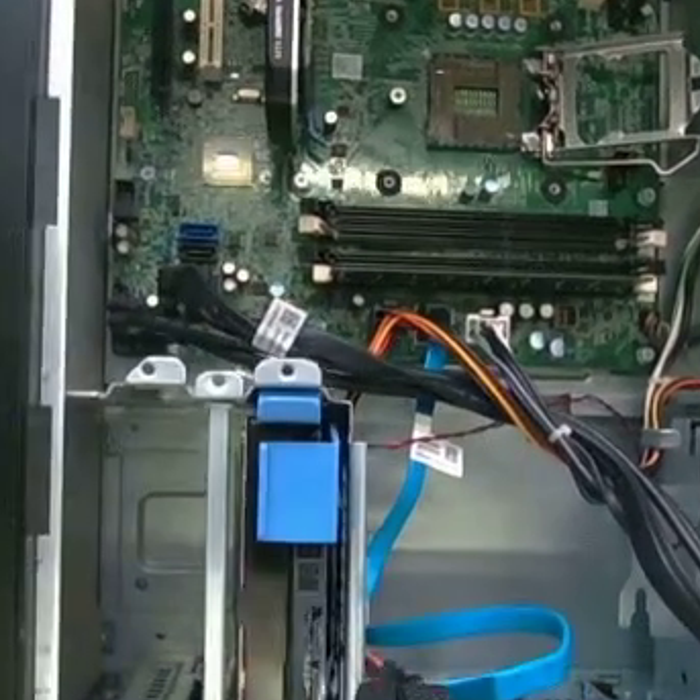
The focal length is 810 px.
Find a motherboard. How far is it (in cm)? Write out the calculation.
Position in the image: (421, 109)
Opposite edges: (114, 125), (687, 145)
Span in the image = √((687 − 114)² + (145 − 125)²) = 573 px
True span ≈ 24.6 cm
Distance = focal length × true span / span in the image = 810 × 24.6 / 573 = 34.8 cm
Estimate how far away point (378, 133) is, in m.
0.36
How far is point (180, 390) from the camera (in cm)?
22.5
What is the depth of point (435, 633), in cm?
25.7
